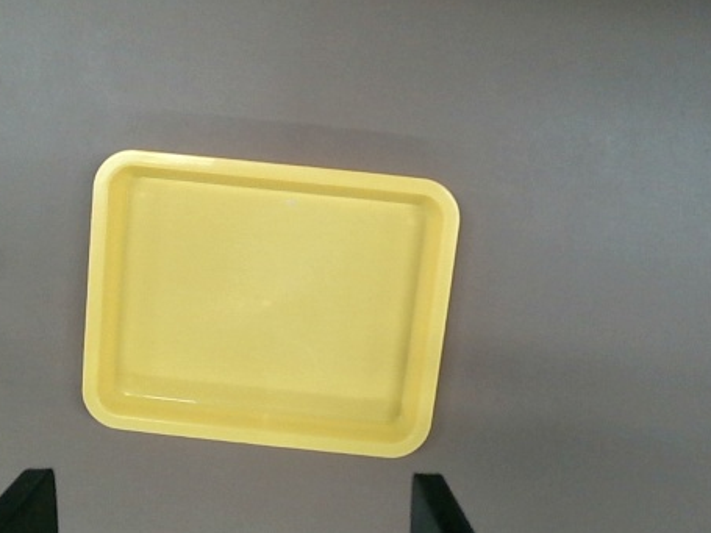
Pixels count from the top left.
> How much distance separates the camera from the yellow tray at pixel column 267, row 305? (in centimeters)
58.8 centimeters
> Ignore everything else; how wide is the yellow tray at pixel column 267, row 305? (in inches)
13.2 inches
